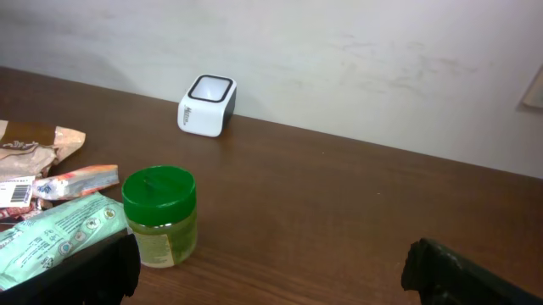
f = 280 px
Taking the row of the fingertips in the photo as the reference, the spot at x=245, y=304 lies below it.
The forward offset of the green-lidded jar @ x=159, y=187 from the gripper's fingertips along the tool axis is 14.8 centimetres.
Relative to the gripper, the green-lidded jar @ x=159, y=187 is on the left.
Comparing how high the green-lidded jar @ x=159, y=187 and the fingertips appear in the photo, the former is higher.
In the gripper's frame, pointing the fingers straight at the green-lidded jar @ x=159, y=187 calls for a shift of 10.4 centimetres left and 6.7 centimetres down.
